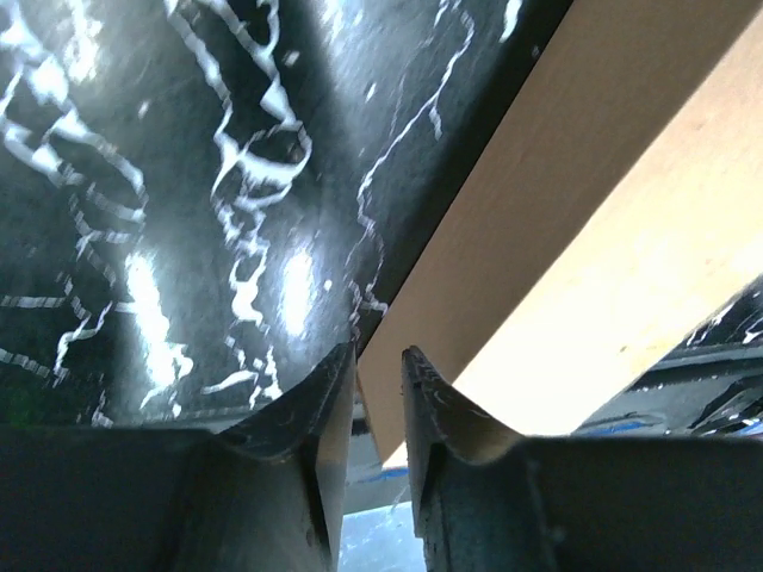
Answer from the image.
What's the sideways correction so the jaws line up with the box @ 620,238? Tell me briefly.
=> Around 2.5 inches to the right.
Given the gripper's current pointing direction, how far ahead of the fingertips is the box @ 620,238? Tell me briefly.
=> 0.3 inches ahead.
